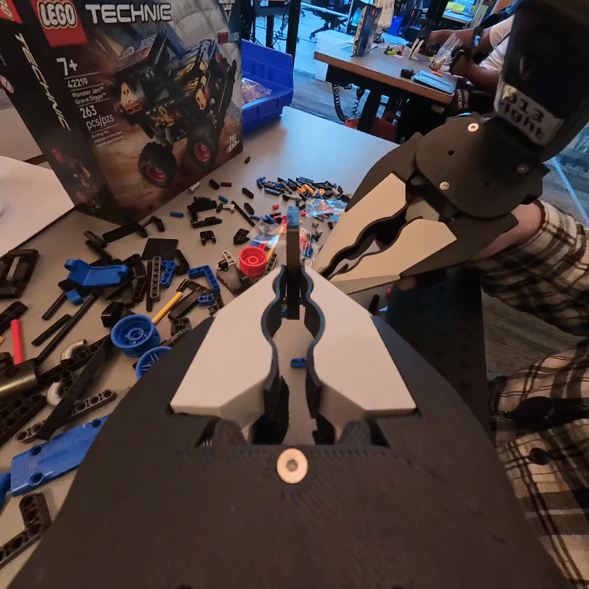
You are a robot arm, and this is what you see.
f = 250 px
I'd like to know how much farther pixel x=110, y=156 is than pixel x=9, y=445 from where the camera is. About 3 inches.
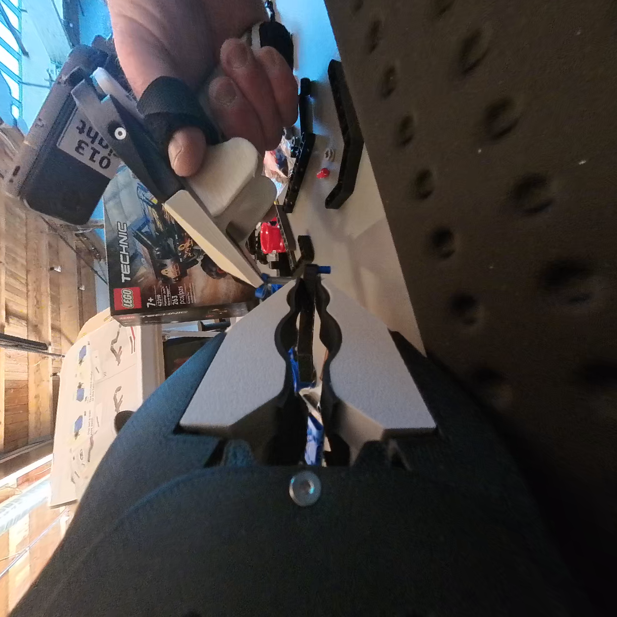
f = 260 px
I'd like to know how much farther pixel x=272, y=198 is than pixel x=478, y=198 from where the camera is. About 4 inches.
